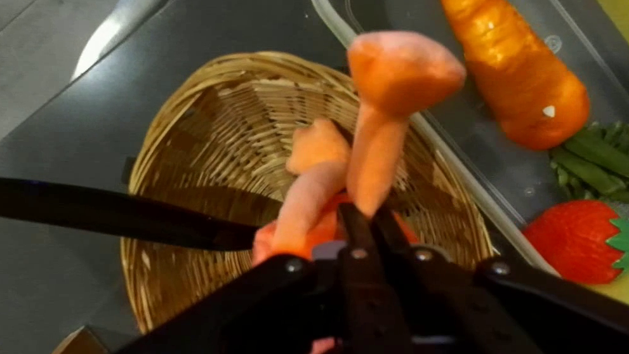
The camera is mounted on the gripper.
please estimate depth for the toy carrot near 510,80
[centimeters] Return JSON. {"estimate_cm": 22.3}
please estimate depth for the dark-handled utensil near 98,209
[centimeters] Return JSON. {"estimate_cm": 19.9}
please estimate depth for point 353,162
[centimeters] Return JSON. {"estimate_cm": 16.0}
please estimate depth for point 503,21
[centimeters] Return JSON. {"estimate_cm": 21.8}
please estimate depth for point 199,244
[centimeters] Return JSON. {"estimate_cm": 22.2}
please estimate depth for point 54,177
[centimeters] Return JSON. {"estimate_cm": 27.1}
